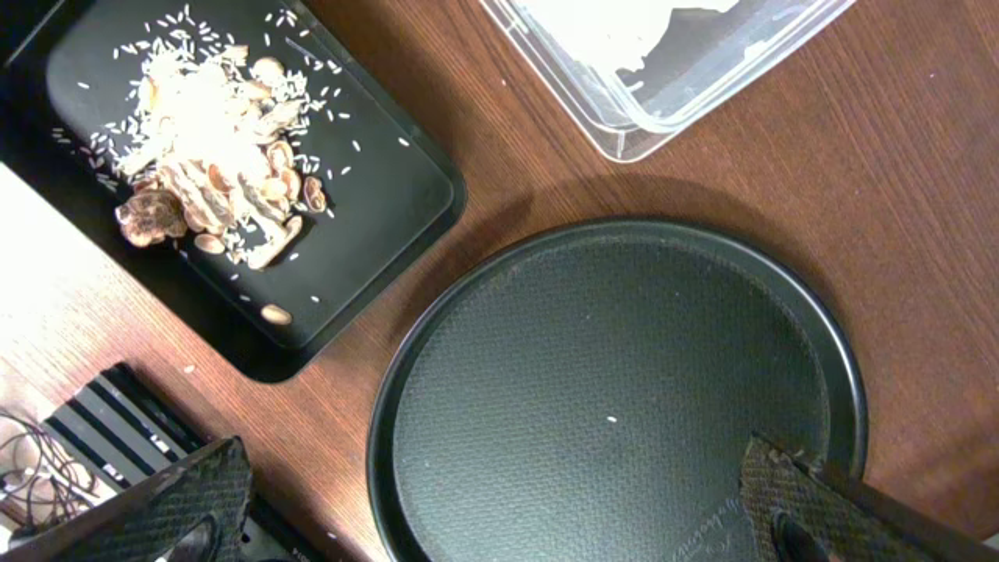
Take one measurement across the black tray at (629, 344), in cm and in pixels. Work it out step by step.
True size ≈ 34.4 cm
Opposite edges: (381, 391), (862, 391)
Size in pixels = 862 - 381 = 481 px
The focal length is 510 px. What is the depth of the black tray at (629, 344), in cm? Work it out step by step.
Distance = focal length × true size / size in pixels = 510 × 34.4 / 481 = 36.5 cm
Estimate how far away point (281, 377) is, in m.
0.33
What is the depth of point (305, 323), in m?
0.35
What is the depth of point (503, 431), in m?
0.38
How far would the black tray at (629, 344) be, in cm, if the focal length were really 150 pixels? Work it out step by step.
Distance = focal length × true size / size in pixels = 150 × 34.4 / 481 = 10.7 cm
